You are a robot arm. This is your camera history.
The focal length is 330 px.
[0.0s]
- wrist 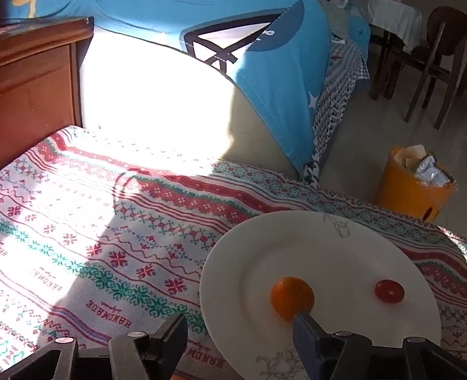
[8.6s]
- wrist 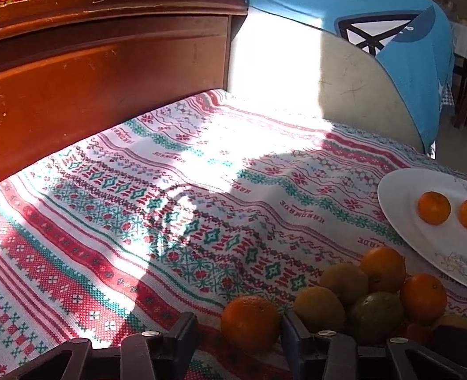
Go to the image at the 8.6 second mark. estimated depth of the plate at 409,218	10.2in
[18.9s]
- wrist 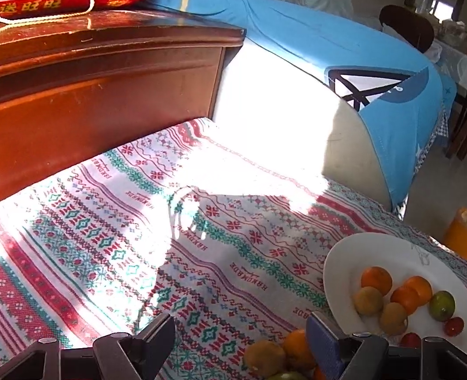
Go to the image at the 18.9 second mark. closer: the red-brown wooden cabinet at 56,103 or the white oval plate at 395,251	The red-brown wooden cabinet
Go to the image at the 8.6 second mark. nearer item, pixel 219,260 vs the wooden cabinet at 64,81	Pixel 219,260
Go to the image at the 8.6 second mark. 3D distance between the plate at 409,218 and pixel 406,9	11.2in
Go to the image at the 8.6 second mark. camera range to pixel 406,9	13.4in
